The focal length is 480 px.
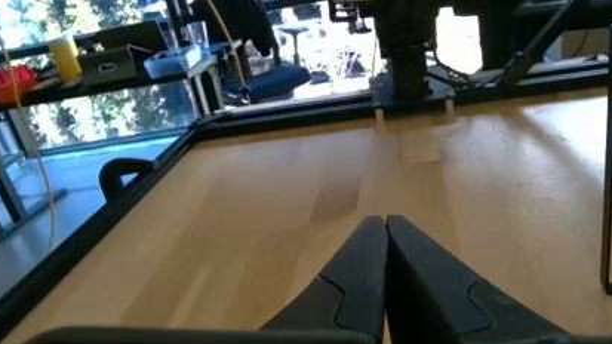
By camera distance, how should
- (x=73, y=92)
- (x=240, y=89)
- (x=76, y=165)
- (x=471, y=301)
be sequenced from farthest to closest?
(x=76, y=165) → (x=240, y=89) → (x=73, y=92) → (x=471, y=301)

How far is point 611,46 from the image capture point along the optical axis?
0.833ft

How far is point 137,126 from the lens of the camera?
3.99m

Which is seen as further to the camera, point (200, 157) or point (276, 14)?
point (276, 14)

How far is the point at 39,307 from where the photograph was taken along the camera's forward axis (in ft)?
1.50

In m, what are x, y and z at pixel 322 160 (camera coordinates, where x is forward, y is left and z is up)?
(0.636, -0.022, 0.015)

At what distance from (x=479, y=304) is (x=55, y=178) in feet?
13.24

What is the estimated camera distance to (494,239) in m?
0.40

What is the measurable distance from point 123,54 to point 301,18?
1483 millimetres

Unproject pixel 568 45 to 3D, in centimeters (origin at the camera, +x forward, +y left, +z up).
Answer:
(97.9, -56.3, 27.2)

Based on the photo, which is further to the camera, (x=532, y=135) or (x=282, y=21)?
(x=282, y=21)

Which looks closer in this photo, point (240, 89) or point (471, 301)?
point (471, 301)

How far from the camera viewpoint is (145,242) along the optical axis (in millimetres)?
528

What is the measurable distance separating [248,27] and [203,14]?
0.33m

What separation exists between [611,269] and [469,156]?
0.24 m

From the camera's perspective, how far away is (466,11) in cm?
55.5

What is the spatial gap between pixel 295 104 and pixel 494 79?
0.34 metres

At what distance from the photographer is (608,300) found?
309mm

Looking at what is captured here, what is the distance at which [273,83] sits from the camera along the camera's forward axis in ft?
10.79

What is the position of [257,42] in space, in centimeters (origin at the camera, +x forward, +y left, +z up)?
(337.1, 34.0, 91.5)

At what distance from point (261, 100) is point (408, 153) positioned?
2.75 m

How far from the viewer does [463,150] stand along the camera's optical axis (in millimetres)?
573

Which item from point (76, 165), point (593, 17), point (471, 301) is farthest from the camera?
point (76, 165)
